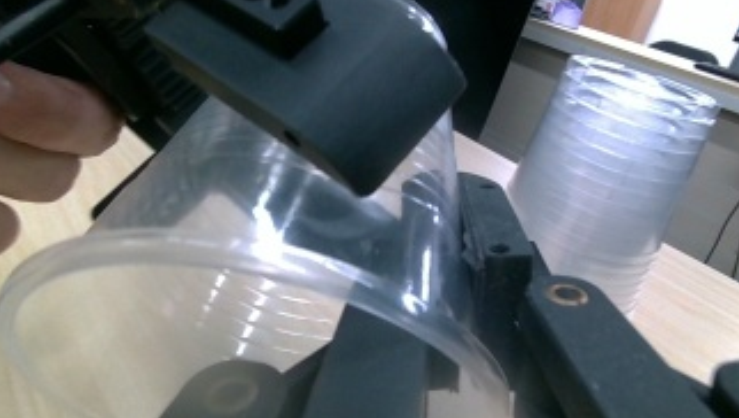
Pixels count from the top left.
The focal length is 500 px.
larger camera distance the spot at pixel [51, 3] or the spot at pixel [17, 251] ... spot at pixel [17, 251]
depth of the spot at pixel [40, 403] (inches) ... 8.8
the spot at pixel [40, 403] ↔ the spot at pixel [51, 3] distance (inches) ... 7.6
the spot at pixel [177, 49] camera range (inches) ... 2.6
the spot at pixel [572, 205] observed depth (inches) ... 6.2
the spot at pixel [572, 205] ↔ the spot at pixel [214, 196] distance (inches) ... 4.8
